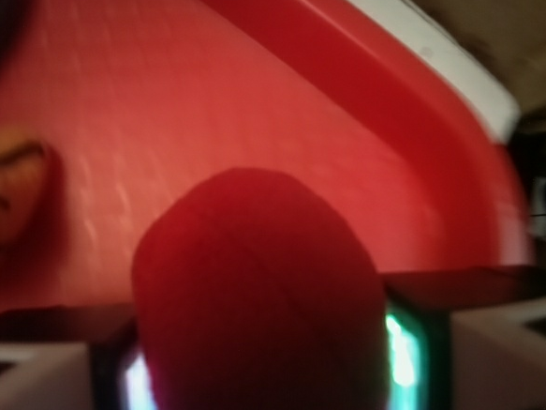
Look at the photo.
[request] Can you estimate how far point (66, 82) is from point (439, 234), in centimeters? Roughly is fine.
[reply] Looks like 11 cm.
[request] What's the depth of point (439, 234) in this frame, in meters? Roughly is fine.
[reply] It's roughly 0.09 m from the lens.
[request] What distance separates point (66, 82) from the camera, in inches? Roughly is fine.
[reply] Looks like 3 in.
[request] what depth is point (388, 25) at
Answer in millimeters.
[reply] Close to 108 mm.
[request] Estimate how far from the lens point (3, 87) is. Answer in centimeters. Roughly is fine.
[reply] Maybe 7 cm.
